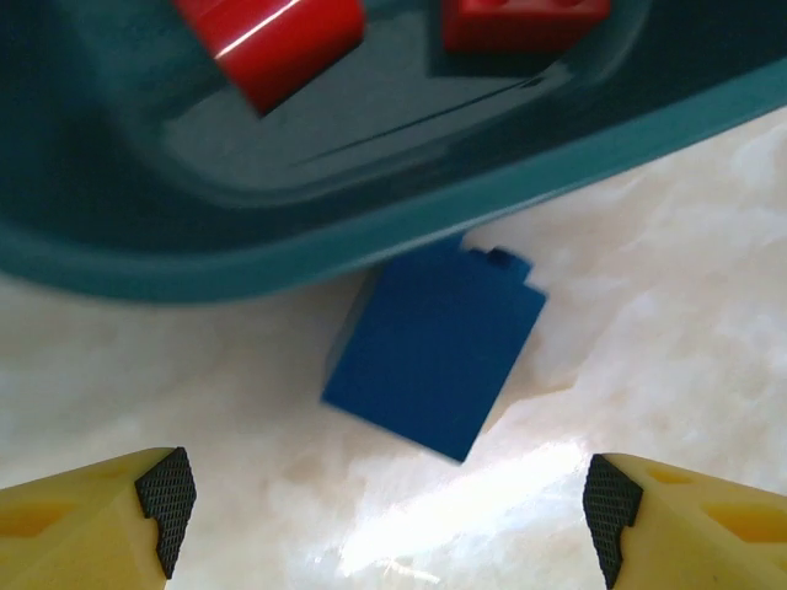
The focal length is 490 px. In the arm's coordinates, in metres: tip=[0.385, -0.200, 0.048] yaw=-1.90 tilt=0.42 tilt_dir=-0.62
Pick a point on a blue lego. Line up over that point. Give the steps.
Blue lego: pixel (431, 344)
Where the gripper would land: (372, 424)
Gap right in the image ≈ 0.007 m
Gap up in the image ≈ 0.026 m
Image right, in the arm's axes = (cos(yaw), sin(yaw)) = (cos(-1.90), sin(-1.90)) = (-0.323, -0.946)
Image up, in the arm's axes = (-sin(yaw), cos(yaw)) = (0.946, -0.323)
Move = gap right × image right + gap up × image up = 0.007 × (-0.323, -0.946) + 0.026 × (0.946, -0.323) = (0.022, -0.015) m
Goal = tip + move = (0.385, -0.200) + (0.022, -0.015) = (0.407, -0.215) m
Length of the move = √(0.022² + (-0.015)²) = 0.027 m
Lined up before the move (within 0.02 m)? 0.027 ≥ 0.02, so no
